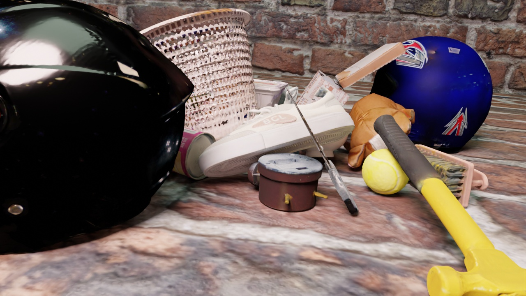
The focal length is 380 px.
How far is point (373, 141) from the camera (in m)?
0.622
